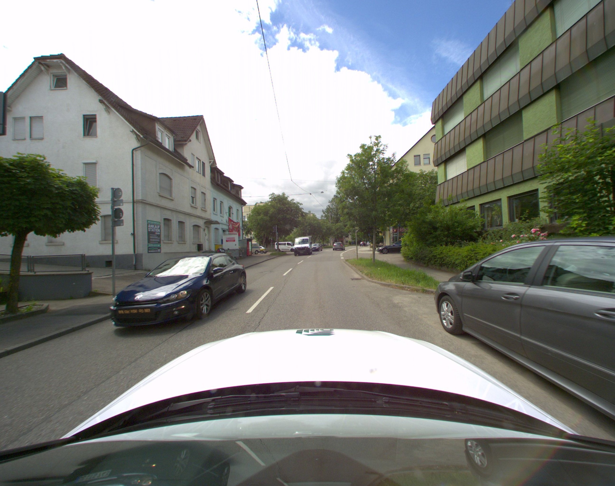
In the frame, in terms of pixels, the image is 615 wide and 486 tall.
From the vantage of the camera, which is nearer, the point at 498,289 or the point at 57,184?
the point at 498,289

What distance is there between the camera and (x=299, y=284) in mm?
8261

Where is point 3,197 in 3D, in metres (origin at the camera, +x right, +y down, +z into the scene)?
(-6.81, -0.97, 5.09)

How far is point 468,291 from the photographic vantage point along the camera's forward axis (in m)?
3.32

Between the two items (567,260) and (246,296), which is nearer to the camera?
(567,260)

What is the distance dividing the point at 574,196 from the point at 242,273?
8.95 m

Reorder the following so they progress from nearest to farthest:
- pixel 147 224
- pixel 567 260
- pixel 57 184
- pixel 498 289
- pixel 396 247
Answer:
pixel 567 260 → pixel 498 289 → pixel 57 184 → pixel 147 224 → pixel 396 247

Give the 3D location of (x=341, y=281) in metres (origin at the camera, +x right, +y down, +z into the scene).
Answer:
(1.12, 1.51, 8.77)

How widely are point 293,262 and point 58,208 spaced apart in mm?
13760

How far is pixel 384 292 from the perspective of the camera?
6747 millimetres

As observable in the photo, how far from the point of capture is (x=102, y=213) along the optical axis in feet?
23.4

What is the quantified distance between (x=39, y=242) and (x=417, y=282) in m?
20.3

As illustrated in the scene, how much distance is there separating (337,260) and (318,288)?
11871 millimetres

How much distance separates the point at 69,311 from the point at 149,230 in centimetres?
990

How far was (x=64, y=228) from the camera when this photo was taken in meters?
6.88

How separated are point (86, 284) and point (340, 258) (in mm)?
17389

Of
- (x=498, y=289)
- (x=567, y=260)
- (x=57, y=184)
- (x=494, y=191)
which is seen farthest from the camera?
(x=494, y=191)

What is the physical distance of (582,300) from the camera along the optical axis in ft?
6.26

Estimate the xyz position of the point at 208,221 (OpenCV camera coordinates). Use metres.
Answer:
(-9.45, -1.81, 21.04)

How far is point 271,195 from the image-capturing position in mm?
35402

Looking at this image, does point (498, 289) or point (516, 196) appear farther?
point (516, 196)

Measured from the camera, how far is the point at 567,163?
16.0 ft

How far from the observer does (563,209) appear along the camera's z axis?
5485 mm
